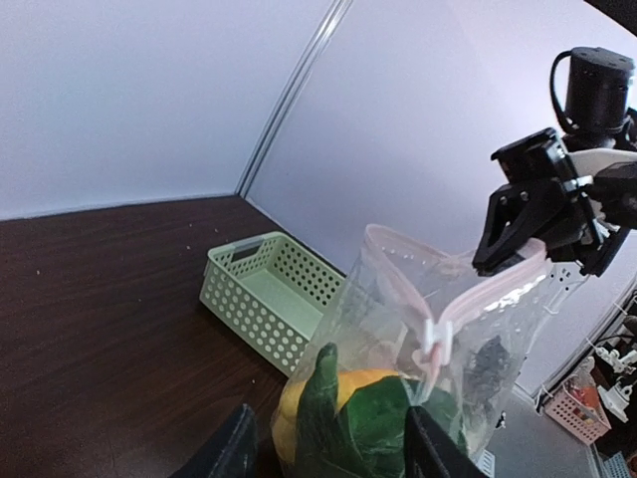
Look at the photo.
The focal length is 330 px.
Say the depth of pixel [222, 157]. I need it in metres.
Maybe 0.808 m.
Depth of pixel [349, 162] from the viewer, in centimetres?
Close to 82.9 cm.
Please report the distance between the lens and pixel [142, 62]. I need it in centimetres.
Looks like 45.2 cm.
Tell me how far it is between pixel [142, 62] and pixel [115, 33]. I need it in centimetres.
Close to 8.0 cm.
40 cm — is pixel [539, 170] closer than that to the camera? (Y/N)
Y
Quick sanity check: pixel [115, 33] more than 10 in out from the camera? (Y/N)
Y
